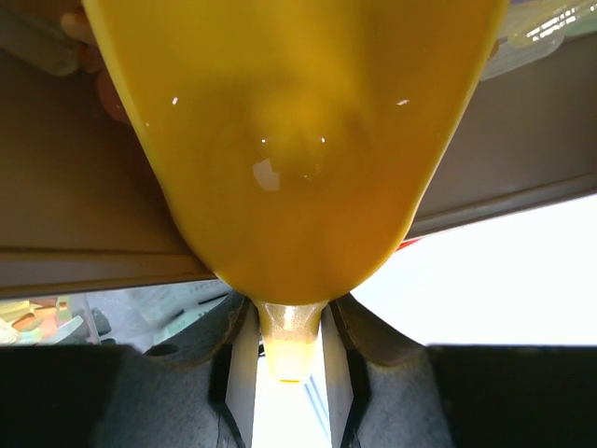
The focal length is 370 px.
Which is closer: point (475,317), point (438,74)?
Point (438,74) is closer to the camera.

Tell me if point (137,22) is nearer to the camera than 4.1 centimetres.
No.

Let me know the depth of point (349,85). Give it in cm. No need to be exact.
Around 8 centimetres.

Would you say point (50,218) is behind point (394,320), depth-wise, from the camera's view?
No.

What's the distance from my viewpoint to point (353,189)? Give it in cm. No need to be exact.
9 centimetres, roughly.

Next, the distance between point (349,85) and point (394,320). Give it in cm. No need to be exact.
Around 74 centimetres, point to point.

